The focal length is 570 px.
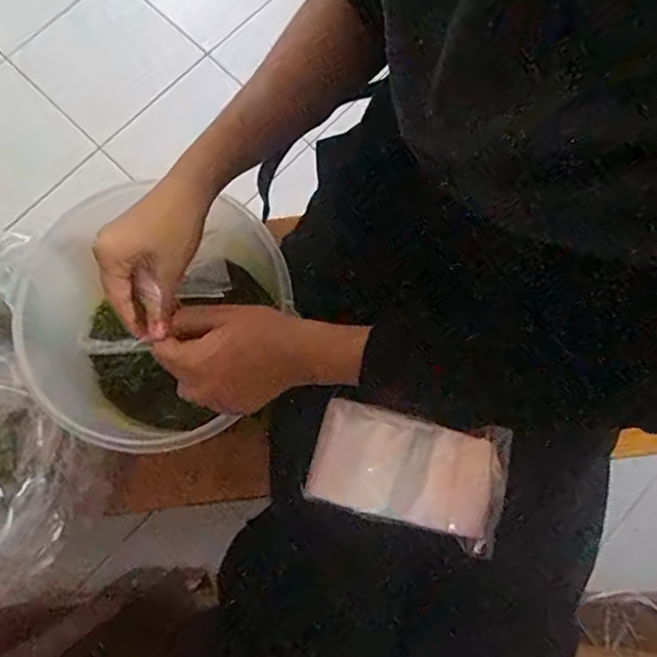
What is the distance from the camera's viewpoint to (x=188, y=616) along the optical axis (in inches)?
33.48

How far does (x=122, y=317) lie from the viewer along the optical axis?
400 mm

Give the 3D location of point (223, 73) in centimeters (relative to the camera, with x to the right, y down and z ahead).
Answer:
(-21.6, -52.3, 116.8)

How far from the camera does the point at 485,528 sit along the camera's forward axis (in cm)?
42.7

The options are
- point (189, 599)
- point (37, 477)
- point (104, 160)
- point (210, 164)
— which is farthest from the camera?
point (104, 160)

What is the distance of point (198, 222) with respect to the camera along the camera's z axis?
1.256 feet

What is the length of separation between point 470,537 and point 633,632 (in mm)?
568

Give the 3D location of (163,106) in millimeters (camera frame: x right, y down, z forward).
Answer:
(-331, -446, 1144)

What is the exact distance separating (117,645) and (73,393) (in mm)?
522

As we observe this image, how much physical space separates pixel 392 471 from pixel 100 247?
25.6 cm

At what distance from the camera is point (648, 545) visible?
1.09 meters

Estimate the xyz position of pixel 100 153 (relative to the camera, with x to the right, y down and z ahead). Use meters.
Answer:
(-0.447, -0.344, 1.119)

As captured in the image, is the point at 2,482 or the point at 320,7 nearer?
the point at 320,7

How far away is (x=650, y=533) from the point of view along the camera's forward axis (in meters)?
1.12

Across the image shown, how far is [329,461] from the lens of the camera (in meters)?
0.42

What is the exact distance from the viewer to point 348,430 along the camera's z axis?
42.9cm

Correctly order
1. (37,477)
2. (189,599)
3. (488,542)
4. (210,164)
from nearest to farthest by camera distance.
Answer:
1. (210,164)
2. (488,542)
3. (37,477)
4. (189,599)

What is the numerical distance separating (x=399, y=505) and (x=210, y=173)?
273 mm

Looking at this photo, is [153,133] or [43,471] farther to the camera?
[153,133]

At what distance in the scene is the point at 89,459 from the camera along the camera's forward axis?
528mm

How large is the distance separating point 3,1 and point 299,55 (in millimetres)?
1299

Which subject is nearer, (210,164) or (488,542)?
(210,164)

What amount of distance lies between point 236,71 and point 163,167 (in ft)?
0.83
